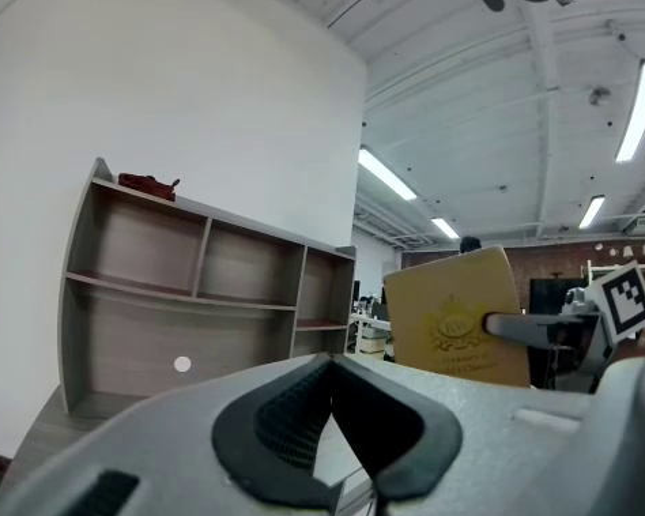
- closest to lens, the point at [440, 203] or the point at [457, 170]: point at [457, 170]
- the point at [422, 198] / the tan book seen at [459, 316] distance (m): 3.62
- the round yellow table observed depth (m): no round yellow table visible
